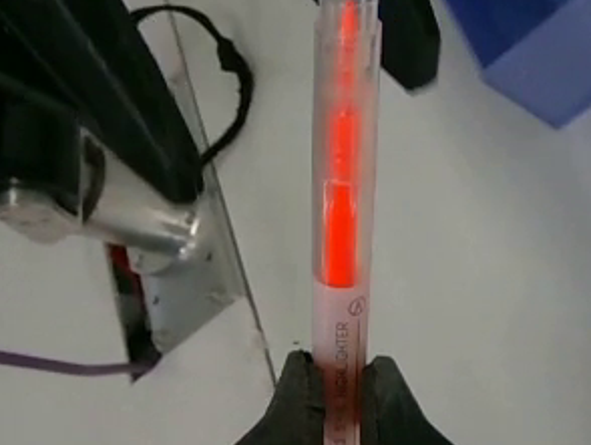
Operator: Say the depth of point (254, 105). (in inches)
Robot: 22.0
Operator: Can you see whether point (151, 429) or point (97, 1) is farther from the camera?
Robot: point (151, 429)
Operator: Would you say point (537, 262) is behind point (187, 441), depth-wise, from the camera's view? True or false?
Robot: false
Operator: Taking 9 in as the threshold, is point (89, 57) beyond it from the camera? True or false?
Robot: false
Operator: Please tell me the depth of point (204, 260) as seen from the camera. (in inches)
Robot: 21.6
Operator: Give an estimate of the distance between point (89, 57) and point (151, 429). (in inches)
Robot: 18.4
